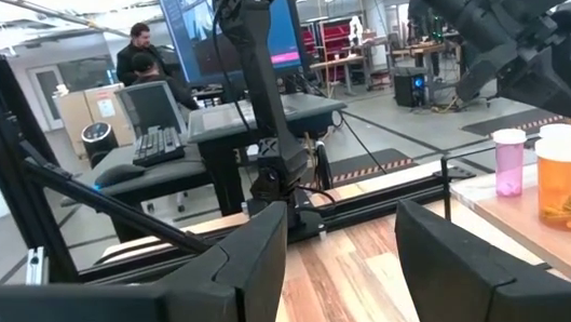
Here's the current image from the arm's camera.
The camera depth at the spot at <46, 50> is 451.2 centimeters.
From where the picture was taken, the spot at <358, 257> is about 53.2 centimeters away.
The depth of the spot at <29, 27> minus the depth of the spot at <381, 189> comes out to 369.6 centimeters.
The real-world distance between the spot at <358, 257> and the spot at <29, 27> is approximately 531.9 centimeters.
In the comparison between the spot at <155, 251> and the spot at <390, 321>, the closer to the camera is the spot at <390, 321>.
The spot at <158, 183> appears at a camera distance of 93.6 centimeters.
